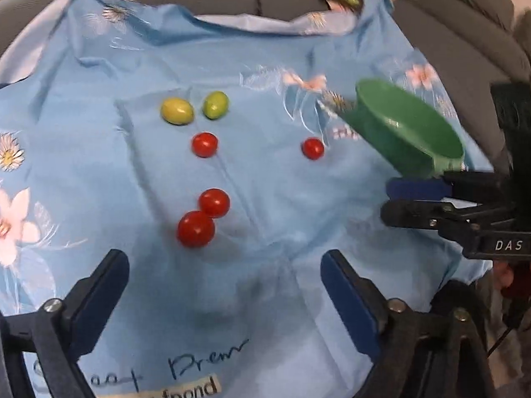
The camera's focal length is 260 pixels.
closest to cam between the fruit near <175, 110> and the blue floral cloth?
blue floral cloth
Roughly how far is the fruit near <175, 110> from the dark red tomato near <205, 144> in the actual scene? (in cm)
7.0
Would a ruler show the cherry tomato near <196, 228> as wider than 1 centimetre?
Yep.
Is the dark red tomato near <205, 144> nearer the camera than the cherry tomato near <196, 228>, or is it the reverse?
cherry tomato
